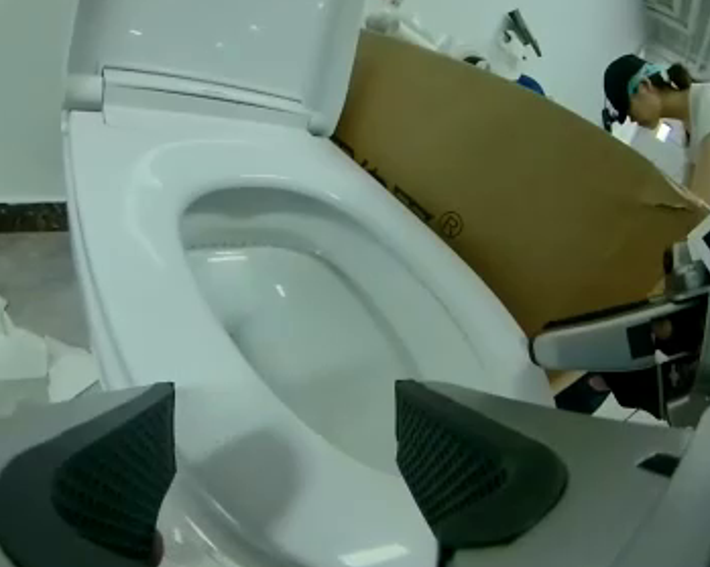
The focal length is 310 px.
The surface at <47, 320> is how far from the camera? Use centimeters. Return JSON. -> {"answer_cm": 45.6}
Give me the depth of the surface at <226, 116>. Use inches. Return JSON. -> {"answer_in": 13.1}
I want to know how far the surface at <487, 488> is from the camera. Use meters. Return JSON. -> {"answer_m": 0.056}
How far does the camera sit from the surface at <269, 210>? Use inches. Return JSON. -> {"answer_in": 14.7}
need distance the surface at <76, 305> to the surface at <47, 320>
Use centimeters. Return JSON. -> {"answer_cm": 7.1}
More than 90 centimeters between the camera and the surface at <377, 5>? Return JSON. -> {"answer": false}
